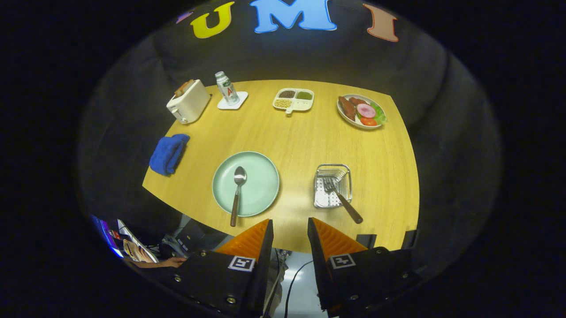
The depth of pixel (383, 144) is 0.416 m.
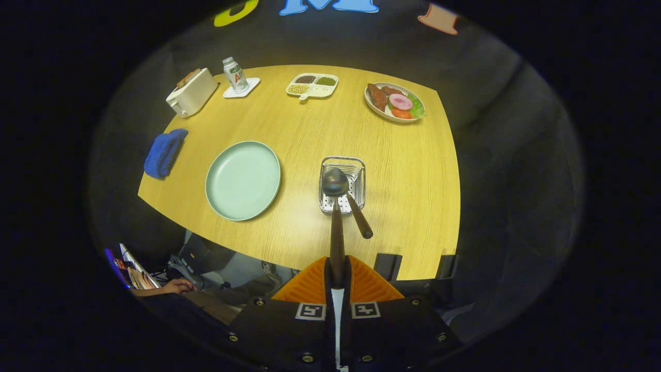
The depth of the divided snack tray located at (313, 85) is 0.448 m.
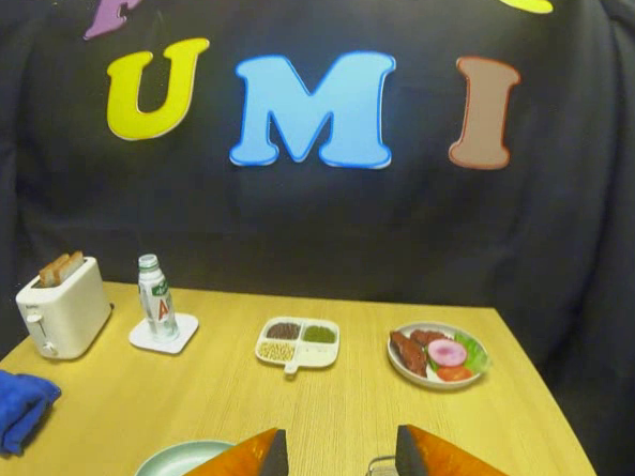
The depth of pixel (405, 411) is 0.484 m.
